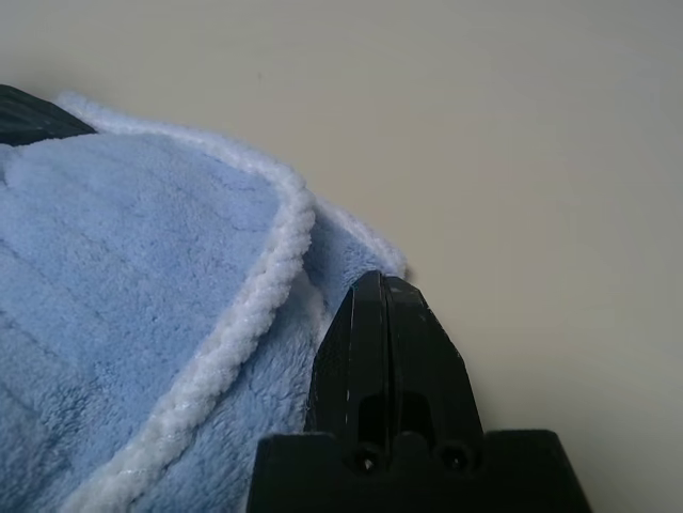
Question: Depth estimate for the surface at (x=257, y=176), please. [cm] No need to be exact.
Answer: 13 cm

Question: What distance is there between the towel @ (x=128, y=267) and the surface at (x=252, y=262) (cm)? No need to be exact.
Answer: 3 cm

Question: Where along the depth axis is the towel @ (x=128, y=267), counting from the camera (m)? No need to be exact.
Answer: 0.11 m

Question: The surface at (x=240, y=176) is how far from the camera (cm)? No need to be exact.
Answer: 13 cm

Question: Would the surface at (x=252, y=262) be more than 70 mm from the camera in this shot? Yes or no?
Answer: yes

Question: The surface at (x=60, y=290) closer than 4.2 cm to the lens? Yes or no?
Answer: no

